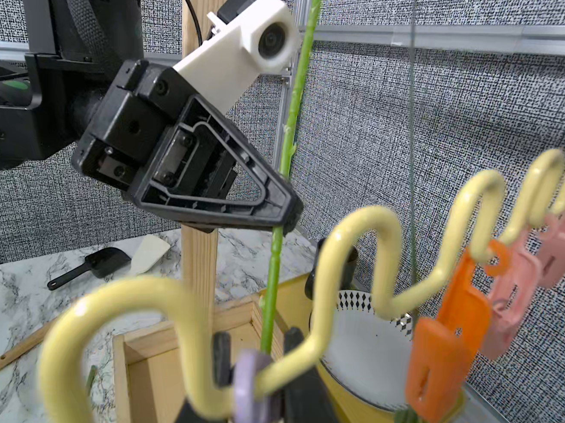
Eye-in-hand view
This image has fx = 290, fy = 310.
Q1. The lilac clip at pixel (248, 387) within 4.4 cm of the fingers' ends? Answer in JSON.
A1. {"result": true}

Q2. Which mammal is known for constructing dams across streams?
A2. The beaver

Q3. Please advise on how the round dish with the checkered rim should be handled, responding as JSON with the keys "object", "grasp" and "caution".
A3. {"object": "round dish with checkered rim", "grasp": "hold it gently by the rim", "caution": "keep it level and avoid knocking it against nearby objects"}

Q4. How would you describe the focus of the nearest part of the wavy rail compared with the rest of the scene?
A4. The nearest part of the rail appears somewhat blurred, whereas the objects farther away are sharper.

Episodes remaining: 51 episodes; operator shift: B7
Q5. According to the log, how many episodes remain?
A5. 51 episodes

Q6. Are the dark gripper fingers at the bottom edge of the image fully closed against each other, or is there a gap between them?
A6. There is a gap between them.

